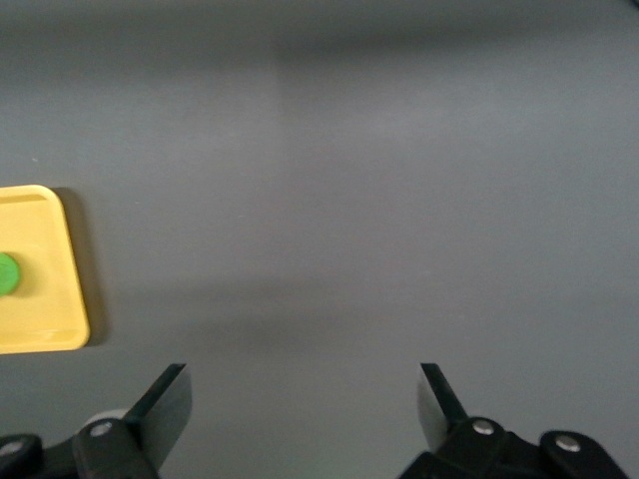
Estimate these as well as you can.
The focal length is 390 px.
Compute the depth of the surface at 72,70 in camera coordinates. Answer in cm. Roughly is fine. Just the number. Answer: 56
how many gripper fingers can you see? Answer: two fingers
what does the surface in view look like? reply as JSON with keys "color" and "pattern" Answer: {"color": "grey", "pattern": "plain"}
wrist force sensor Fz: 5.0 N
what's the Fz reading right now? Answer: 5.0 N
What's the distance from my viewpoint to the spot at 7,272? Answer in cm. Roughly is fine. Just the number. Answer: 60
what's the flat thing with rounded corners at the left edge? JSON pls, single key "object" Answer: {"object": "tray"}
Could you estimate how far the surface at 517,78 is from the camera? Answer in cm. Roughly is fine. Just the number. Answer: 52
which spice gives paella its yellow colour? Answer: saffron
